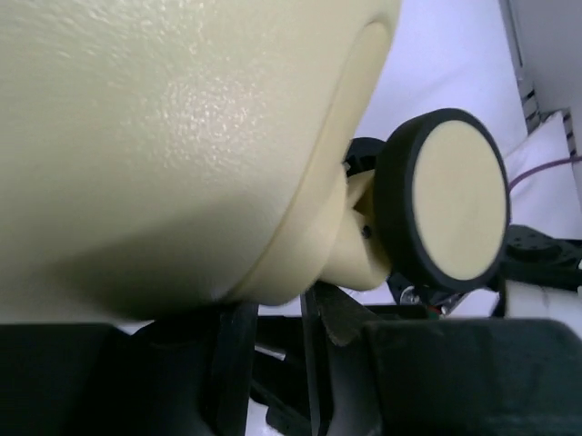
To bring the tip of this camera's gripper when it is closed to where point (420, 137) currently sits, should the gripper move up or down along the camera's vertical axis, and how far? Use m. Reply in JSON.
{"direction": "up", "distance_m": 0.039}

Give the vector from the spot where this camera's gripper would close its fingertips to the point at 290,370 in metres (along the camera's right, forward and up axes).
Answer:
(0.005, 0.012, -0.053)

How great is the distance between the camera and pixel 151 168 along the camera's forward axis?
60 mm

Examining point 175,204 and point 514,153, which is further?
point 514,153

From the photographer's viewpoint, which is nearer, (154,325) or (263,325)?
(154,325)

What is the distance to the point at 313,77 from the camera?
70 mm

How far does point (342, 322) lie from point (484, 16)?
0.493 meters

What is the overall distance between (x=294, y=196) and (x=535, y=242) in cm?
32.7

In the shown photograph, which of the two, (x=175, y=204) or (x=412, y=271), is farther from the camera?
(x=412, y=271)

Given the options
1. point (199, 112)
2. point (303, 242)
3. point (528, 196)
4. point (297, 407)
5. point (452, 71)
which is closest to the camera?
point (199, 112)

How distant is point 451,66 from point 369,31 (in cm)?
39.3

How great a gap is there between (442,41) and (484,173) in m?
0.355

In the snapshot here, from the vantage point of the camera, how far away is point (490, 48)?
1.433ft

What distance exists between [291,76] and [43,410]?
0.203 feet

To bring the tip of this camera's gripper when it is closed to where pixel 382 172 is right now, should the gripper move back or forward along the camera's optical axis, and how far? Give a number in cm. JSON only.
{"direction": "back", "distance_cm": 4.8}

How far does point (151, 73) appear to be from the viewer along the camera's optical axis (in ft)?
0.185

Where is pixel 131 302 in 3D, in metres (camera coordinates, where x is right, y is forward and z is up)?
(-0.033, 0.072, -0.017)

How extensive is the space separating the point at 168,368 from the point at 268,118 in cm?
4.6

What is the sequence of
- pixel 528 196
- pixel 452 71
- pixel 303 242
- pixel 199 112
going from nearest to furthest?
pixel 199 112 < pixel 303 242 < pixel 452 71 < pixel 528 196

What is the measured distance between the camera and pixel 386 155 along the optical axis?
10.2 cm

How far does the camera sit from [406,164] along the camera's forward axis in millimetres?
95

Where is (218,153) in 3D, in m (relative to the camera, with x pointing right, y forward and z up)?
(-0.014, 0.065, 0.012)

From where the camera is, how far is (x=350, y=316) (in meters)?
0.081

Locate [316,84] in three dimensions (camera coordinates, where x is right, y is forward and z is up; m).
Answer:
(0.005, 0.071, 0.027)

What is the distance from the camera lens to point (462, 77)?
1.365 feet

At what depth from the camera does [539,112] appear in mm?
527

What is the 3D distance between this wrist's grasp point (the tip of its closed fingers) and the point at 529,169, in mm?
489
